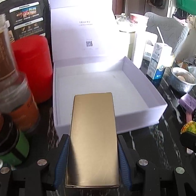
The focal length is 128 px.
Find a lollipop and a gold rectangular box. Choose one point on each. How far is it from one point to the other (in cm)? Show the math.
Lollipop: pixel (191, 128), depth ~ 11.4 cm
Gold rectangular box: pixel (92, 136), depth ~ 11.4 cm
Difference across the image ~ 11.5 cm
Depth difference = 11.4 - 11.4 = 0.0 cm
Straight-line distance = sqrt(difference across the image**2 + depth difference**2) = sqrt(11.5**2 + 0.0**2) = 11.5 cm
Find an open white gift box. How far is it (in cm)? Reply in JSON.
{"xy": [142, 88], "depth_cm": 31.7}
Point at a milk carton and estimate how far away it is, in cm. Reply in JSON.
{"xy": [159, 61], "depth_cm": 34.1}
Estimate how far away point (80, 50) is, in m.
0.353
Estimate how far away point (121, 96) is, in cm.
32.4
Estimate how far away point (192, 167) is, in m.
0.183
